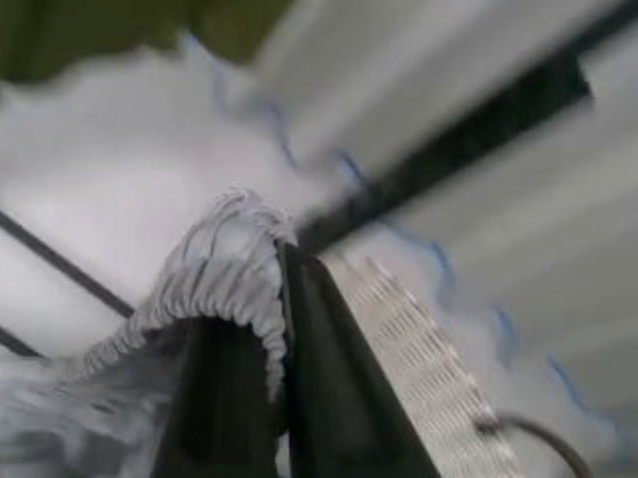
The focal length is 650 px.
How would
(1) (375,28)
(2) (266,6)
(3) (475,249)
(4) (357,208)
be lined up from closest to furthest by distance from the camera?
(4) (357,208) → (2) (266,6) → (1) (375,28) → (3) (475,249)

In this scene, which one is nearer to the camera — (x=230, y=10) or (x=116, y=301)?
(x=230, y=10)

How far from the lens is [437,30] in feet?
3.307

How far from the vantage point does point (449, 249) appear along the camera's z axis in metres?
1.383

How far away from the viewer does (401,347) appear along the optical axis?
708 millimetres

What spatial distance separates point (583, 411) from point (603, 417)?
0.052 metres

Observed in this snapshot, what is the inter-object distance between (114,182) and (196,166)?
0.162 meters

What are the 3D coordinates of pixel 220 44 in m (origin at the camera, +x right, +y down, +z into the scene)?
(-0.103, -0.201, 0.675)

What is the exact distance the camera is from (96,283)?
928 mm

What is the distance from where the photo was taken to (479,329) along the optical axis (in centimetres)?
141.1

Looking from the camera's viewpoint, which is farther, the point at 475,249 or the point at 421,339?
the point at 475,249

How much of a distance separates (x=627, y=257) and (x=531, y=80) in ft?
2.856

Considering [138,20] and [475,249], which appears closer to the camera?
[138,20]

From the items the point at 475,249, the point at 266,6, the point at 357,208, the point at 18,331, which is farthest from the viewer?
the point at 475,249

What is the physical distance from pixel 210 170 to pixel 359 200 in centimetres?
66.9

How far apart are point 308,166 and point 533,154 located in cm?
38.6

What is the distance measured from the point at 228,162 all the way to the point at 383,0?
0.368 metres

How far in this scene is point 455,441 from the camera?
0.690 meters

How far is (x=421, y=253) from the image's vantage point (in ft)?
4.548

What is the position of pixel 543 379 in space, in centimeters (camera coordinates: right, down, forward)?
(47.3, 30.4, 147.1)

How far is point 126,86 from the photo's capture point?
1.104m

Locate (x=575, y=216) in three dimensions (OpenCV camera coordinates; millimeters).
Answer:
(422, -36, 1176)

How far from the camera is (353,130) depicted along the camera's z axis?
3.895 feet
